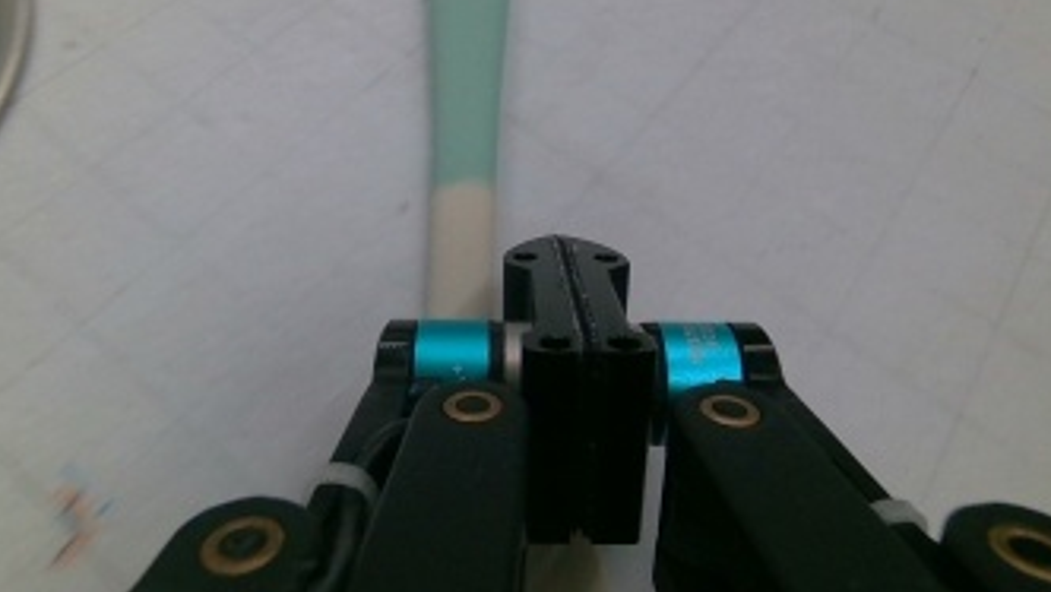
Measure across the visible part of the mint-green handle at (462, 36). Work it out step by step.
Real size ≈ 1.5 cm
Endpoints: (432, 36), (504, 36)
Size in pixels = 504 - 432 = 72 px
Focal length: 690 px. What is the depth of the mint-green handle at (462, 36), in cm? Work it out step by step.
Distance from the camera = focal length · real size / size in pixels = 690 · 1.5 / 72 = 14.4 cm
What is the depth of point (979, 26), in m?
0.16
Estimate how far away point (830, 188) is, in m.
0.13
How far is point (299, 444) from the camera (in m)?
0.10
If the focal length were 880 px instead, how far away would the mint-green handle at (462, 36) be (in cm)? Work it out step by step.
Distance from the camera = focal length · real size / size in pixels = 880 · 1.5 / 72 = 18.3 cm
